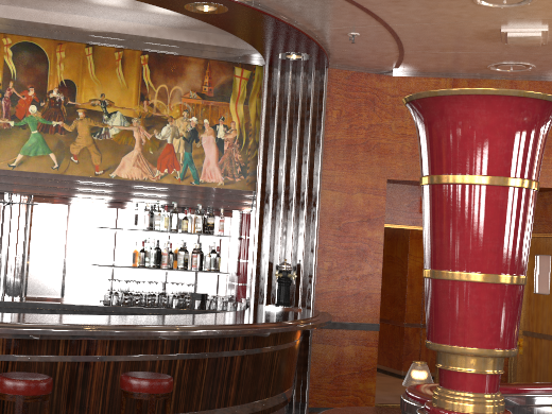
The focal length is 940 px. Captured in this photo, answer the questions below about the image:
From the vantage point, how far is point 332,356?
9.86 metres

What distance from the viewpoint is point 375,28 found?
27.2 ft

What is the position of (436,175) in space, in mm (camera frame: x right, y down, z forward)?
(383, -76, 2313)

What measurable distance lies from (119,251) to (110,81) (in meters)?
1.73

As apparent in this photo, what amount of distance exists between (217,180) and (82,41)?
197 cm

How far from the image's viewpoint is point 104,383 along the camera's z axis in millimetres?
6443

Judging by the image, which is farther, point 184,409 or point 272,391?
point 272,391

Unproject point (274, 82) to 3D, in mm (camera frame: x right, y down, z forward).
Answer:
(-20, -1301, 9844)

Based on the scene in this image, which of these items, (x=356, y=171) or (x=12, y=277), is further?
(x=356, y=171)

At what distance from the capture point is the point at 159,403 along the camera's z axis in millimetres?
6781

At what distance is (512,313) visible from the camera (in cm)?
229

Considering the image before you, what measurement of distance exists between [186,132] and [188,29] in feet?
3.44

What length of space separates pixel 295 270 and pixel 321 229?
23.4 inches

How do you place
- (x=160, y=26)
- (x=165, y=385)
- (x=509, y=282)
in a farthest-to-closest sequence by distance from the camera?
1. (x=160, y=26)
2. (x=165, y=385)
3. (x=509, y=282)

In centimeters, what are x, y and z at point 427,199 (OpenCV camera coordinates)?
(37, -2, 235)

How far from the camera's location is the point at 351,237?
32.7ft

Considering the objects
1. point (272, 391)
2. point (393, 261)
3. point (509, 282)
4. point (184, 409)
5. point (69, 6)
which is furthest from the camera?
point (393, 261)

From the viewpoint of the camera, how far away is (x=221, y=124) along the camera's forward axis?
32.0 feet

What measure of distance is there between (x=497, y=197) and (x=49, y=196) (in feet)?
24.5

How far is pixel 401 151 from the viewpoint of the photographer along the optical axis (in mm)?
10139

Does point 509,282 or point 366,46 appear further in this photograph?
point 366,46

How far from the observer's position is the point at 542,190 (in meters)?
10.4

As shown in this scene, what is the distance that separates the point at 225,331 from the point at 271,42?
3.12m
